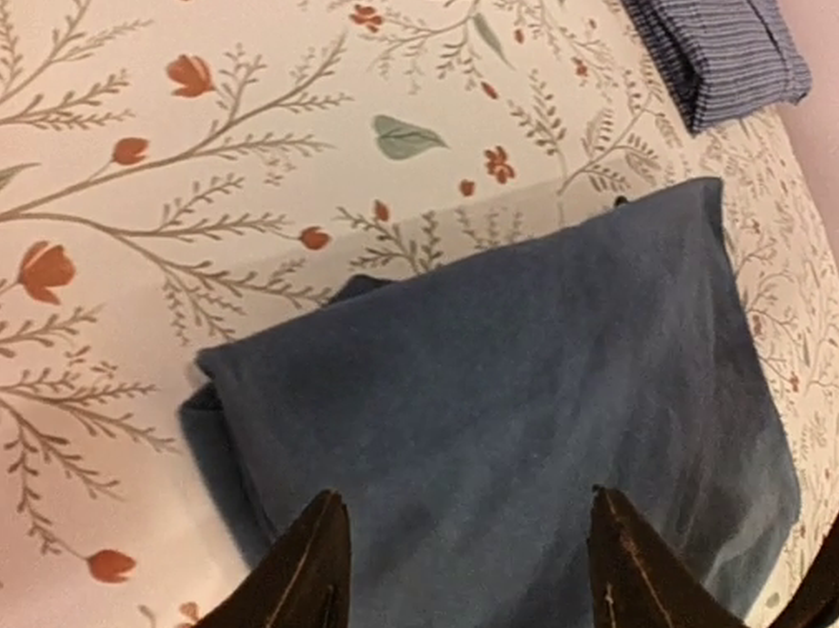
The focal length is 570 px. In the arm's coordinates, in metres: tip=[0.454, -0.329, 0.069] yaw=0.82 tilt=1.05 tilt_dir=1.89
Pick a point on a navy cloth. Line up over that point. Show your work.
Navy cloth: at (465, 396)
Going straight down, the gripper lands at: (316, 495)
Offset right in the picture: about 0.036 m
Offset up in the picture: about 0.030 m
Picture right, in the arm's axes = (cos(yaw), sin(yaw)) = (cos(0.82), sin(0.82)) = (0.682, 0.731)
Picture up, in the arm's axes = (-sin(yaw), cos(yaw)) = (-0.731, 0.682)
Move = offset right * picture right + offset up * picture up = 0.036 * (0.682, 0.731) + 0.030 * (-0.731, 0.682) = (0.003, 0.047) m
Target = tip + move = (0.454, -0.329) + (0.003, 0.047) = (0.457, -0.282) m
Length of the move = sqrt(0.003^2 + 0.047^2) = 0.047 m
Lined up before the move (within 0.02 m)? 0.047 >= 0.02, so no
